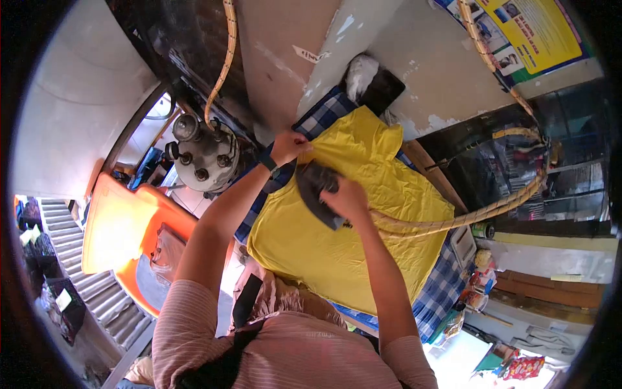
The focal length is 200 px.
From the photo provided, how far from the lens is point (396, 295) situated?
0.318m

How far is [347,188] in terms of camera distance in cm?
41.8

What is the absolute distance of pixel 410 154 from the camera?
26.22 inches

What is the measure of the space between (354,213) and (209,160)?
1.925 feet

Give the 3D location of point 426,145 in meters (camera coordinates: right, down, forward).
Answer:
(0.399, -0.160, 0.659)

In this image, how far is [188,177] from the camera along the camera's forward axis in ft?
2.113

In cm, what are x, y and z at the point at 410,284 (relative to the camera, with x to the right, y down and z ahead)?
(32.4, 34.0, 59.7)

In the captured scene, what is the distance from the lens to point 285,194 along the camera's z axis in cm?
52.0

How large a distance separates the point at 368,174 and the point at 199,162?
2.030 feet

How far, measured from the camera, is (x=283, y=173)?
51.6 centimetres

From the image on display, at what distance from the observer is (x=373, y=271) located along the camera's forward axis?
36.3 cm

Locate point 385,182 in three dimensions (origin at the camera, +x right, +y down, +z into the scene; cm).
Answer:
(19.9, -1.6, 58.7)

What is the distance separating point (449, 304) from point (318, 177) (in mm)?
847

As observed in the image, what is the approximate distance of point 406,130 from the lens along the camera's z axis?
1.933ft

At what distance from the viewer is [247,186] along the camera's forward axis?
0.374 meters

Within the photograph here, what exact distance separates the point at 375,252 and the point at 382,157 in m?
0.316

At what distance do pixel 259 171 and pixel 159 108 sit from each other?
135.9 centimetres
